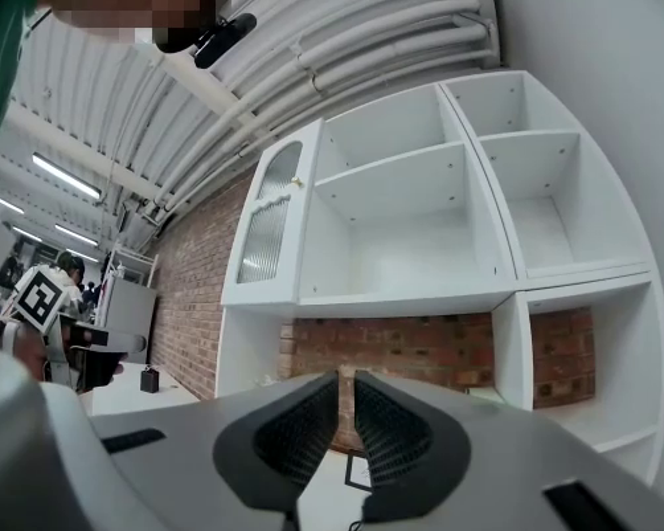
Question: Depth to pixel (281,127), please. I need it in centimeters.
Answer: 131.1 cm

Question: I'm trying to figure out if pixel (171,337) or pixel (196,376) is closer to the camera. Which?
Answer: pixel (196,376)

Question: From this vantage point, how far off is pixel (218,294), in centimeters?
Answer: 122.9 cm

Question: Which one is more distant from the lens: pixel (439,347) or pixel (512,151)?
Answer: pixel (439,347)

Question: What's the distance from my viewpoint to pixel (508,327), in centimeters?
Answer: 26.6 cm

